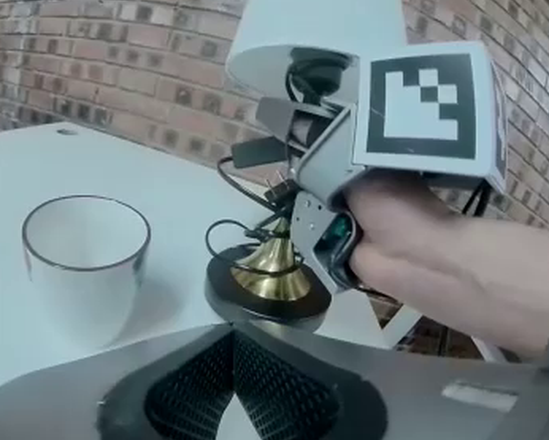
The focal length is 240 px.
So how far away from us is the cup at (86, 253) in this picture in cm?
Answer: 14.4 centimeters
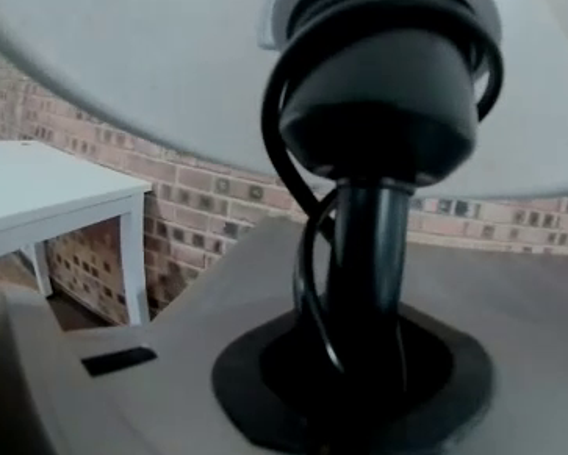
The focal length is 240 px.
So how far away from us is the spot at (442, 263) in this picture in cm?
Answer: 47.2 centimeters
